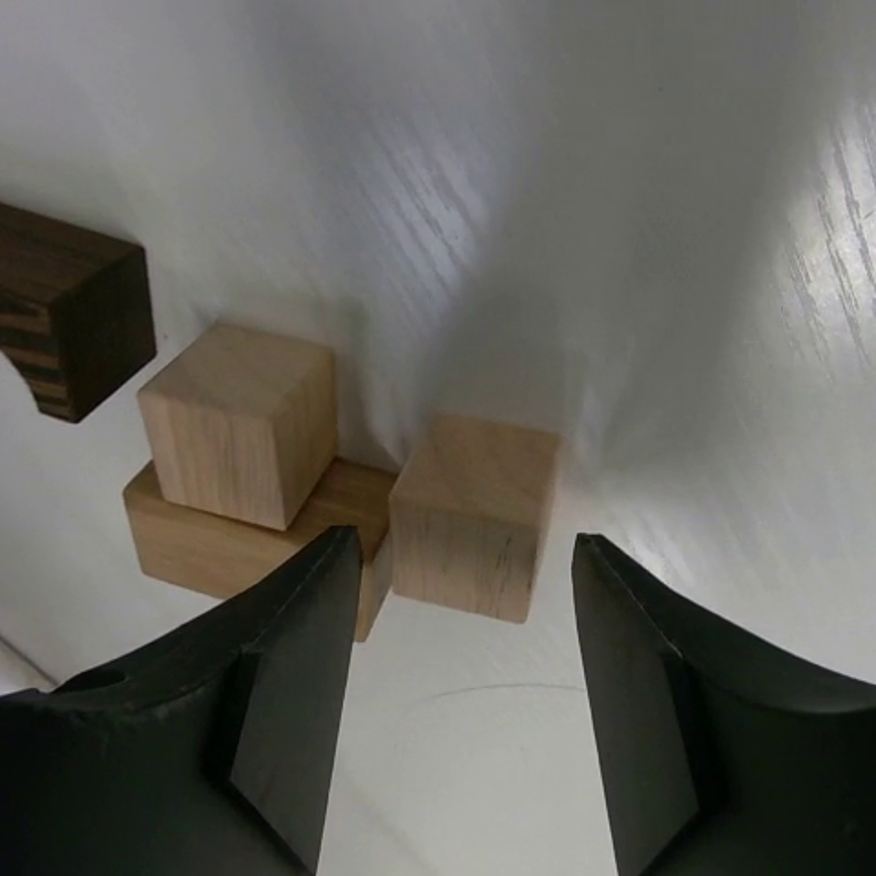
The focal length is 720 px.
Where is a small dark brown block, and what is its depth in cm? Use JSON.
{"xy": [55, 291], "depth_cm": 13.6}
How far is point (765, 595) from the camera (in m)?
0.169
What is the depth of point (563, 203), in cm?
12.5
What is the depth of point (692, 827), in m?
0.068
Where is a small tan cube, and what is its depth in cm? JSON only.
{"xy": [243, 409], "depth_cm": 13.8}
